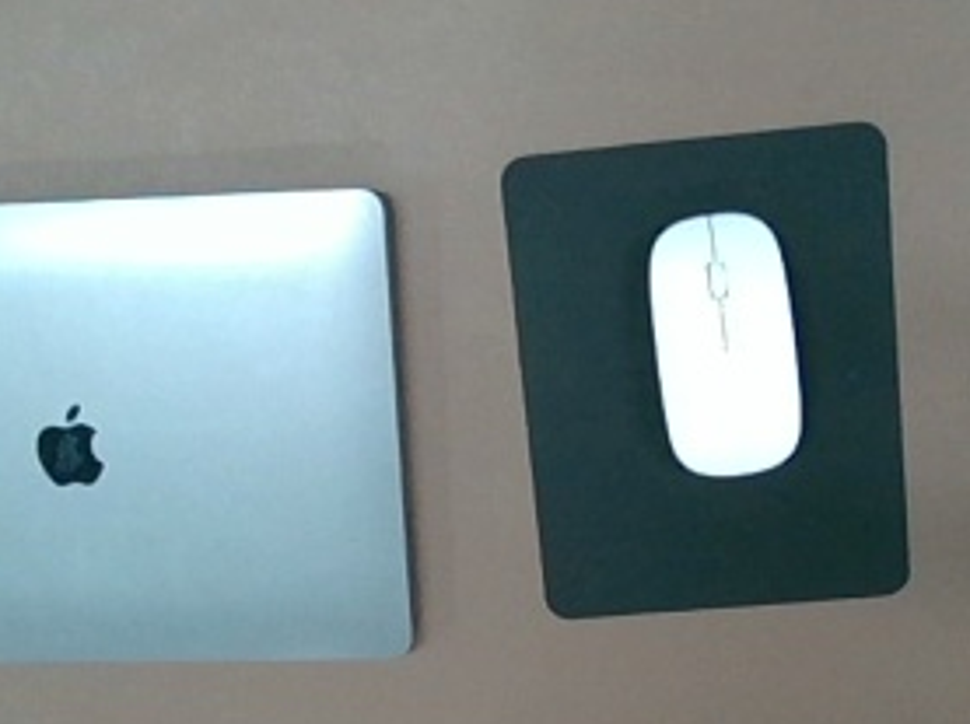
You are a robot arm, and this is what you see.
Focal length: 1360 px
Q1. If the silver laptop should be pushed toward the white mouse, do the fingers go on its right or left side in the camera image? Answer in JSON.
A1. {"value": "left"}

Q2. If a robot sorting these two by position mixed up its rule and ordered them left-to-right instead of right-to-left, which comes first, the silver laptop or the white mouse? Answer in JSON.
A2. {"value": "the silver laptop"}

